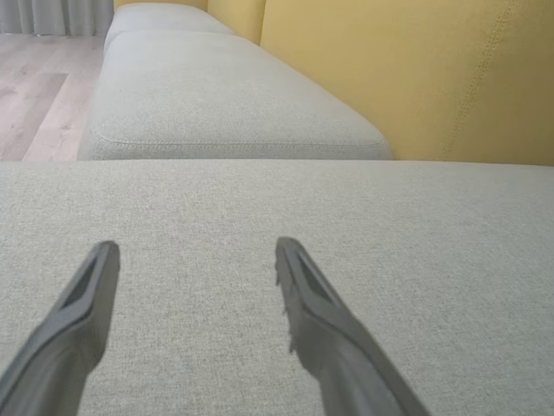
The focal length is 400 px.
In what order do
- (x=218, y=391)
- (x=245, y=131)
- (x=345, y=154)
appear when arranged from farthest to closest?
(x=345, y=154), (x=245, y=131), (x=218, y=391)

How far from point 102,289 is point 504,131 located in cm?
78.6

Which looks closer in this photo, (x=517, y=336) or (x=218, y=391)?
(x=218, y=391)

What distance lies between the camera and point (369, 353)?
2.91 inches

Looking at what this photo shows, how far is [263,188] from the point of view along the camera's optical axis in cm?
42.2

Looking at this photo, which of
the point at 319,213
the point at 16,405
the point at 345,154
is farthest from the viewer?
the point at 345,154

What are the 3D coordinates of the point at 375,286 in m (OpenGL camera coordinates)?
(0.071, -0.058, -0.312)

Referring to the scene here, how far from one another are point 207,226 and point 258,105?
0.455 meters

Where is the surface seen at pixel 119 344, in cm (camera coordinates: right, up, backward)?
(-9.4, -8.3, -22.5)

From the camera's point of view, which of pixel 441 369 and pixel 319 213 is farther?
pixel 319 213

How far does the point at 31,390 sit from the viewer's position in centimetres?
5.6

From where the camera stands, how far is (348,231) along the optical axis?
36.9 cm

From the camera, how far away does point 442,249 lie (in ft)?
1.210

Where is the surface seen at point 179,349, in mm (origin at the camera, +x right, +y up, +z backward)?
(-58, -86, -232)

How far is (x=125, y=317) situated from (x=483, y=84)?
0.670 metres

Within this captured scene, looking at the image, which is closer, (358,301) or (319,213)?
(358,301)

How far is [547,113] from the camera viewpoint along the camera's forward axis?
743 mm

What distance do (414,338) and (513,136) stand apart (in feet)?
1.956

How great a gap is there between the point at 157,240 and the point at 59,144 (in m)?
1.234

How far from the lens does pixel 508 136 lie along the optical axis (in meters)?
0.745

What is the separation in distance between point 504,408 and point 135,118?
601 millimetres

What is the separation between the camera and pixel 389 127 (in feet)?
2.800

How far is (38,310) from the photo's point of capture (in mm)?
232
